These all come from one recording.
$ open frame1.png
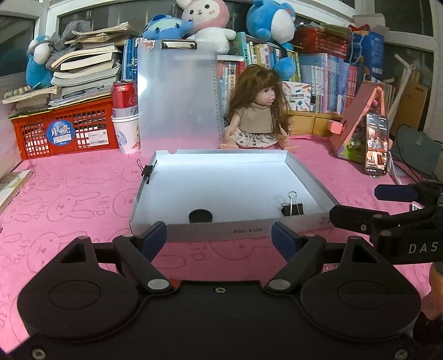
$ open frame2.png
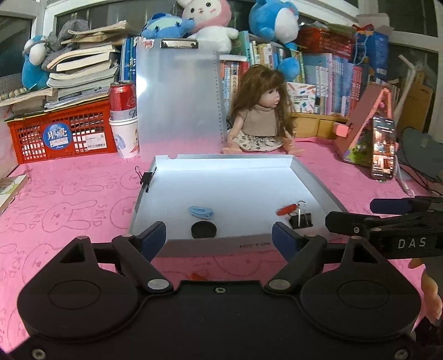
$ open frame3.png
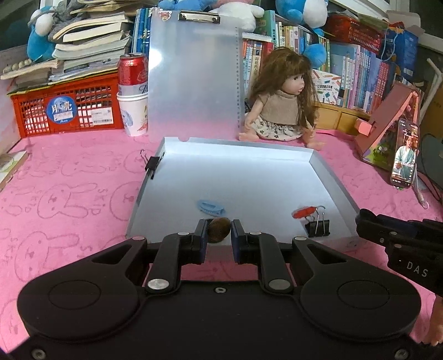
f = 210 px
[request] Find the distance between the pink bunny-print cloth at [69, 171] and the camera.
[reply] 0.306 m
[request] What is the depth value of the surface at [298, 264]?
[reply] 0.081 m
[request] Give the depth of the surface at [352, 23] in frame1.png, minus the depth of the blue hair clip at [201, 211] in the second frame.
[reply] 0.348 m
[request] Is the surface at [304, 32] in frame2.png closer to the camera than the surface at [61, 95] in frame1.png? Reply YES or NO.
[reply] NO
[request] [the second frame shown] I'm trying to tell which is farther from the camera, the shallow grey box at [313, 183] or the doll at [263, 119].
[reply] the doll
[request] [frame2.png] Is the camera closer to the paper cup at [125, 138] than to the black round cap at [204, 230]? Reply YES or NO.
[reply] NO
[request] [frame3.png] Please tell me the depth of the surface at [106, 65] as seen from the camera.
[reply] 0.362 m
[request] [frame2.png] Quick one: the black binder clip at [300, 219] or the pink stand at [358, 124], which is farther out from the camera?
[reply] the pink stand
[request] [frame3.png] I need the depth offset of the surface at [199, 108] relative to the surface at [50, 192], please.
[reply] 0.191 m
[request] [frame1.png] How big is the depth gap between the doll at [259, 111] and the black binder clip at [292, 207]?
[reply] 0.228 m
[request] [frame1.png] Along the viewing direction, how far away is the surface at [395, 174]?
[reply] 0.444 m
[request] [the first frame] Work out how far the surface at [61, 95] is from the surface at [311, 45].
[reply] 0.832 m
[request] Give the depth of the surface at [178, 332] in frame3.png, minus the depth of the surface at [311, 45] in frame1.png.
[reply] -0.561 m
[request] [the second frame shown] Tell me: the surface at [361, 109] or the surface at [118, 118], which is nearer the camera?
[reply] the surface at [118, 118]
